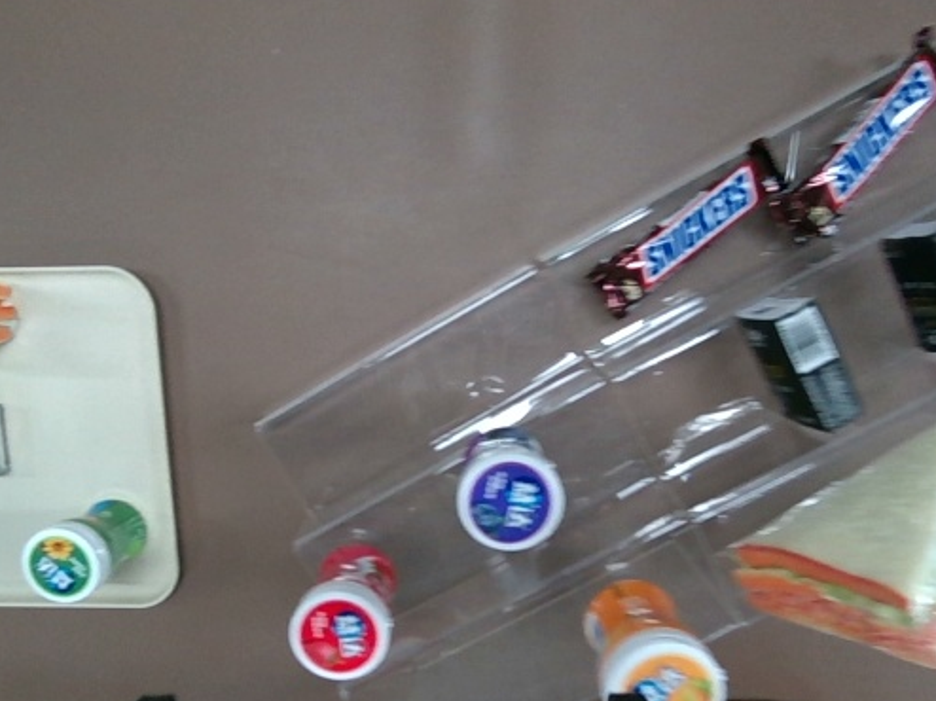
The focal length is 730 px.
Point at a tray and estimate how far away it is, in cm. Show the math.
Position in the image: (78, 374)
Edges: (4, 269), (4, 605)
Apparent span = 605 - 269 = 336 px
Physical span: about 26.8 cm
Distance = focal length * physical span / apparent span = 730 * 26.8 / 336 = 58.2 cm
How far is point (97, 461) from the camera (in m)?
0.569
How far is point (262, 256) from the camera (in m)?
0.533
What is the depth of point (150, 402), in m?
0.557
